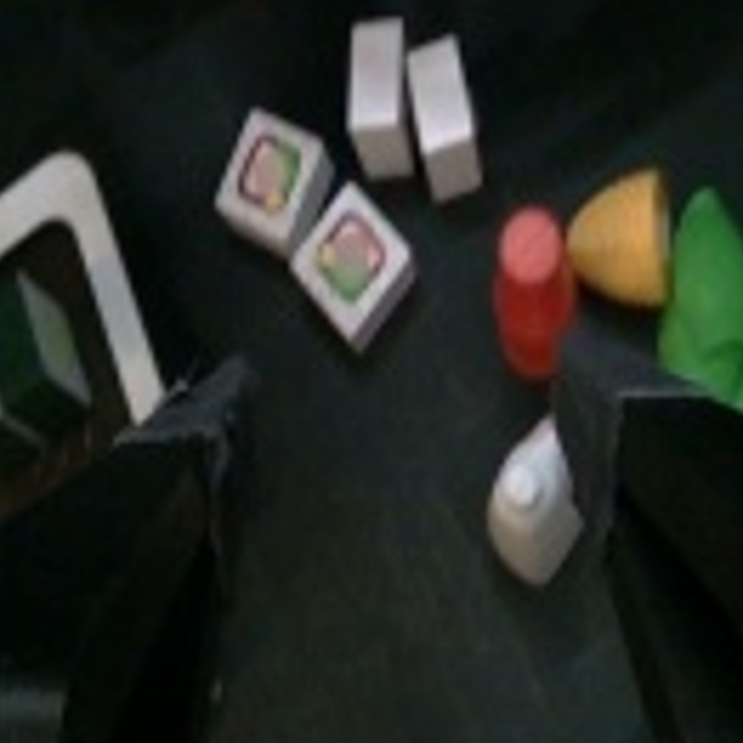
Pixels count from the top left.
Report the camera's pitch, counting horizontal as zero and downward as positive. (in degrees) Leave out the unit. 70
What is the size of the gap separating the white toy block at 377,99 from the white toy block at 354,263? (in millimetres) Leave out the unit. 11
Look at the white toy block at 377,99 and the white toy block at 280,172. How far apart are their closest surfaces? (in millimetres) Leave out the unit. 11
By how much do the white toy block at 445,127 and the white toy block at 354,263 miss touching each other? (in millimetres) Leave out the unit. 21
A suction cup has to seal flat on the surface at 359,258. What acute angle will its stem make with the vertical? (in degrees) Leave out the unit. 1
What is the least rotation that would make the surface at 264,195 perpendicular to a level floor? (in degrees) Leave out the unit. 87
